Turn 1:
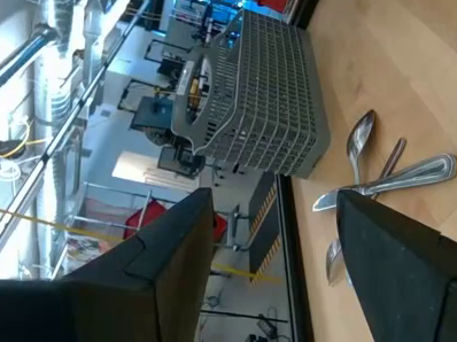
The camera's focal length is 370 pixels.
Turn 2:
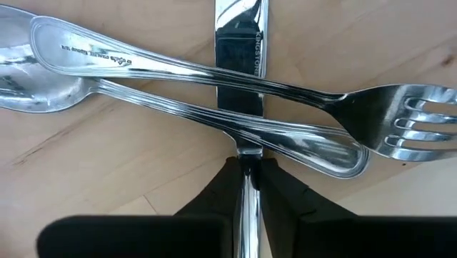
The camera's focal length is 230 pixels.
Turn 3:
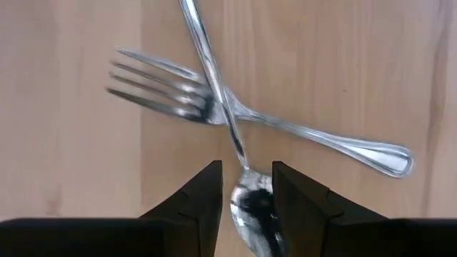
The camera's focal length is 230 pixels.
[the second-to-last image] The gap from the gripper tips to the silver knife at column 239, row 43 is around 5.8 centimetres.
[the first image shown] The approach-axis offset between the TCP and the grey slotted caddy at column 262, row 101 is 38.6 centimetres.
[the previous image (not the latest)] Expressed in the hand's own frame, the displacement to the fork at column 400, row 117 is 4.8 centimetres right, 3.3 centimetres up and 2.1 centimetres back.
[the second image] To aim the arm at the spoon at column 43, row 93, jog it 7.9 centimetres left and 4.0 centimetres up.
